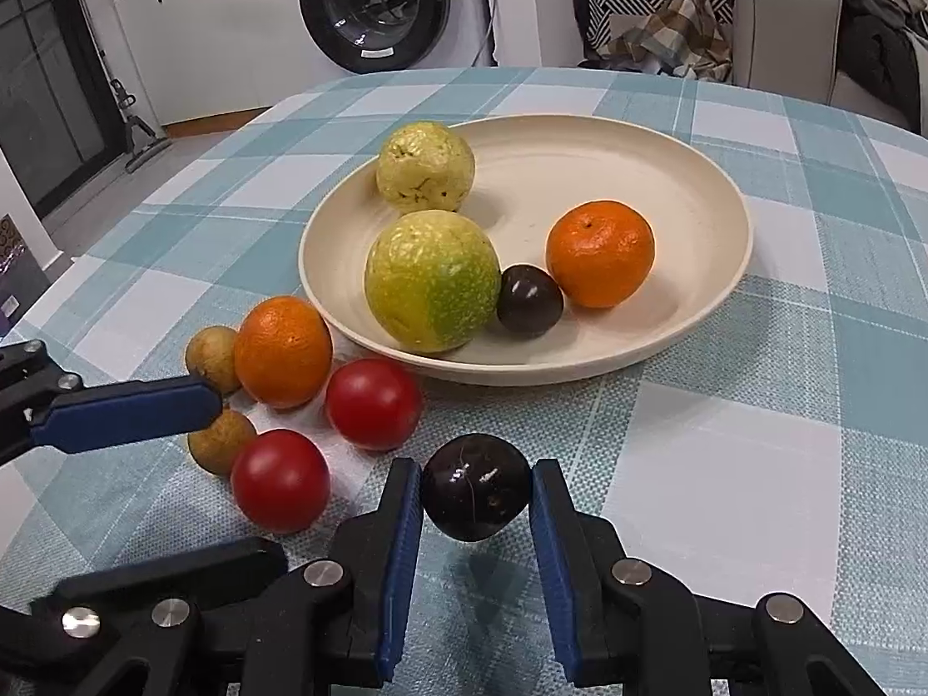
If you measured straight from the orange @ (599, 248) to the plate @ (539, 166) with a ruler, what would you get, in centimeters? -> About 12.3 cm apart.
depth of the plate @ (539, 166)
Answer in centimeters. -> Roughly 27.0 cm.
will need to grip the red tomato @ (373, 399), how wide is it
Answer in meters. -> Roughly 0.030 m.
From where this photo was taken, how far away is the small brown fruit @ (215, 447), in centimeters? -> Maybe 15.1 cm.
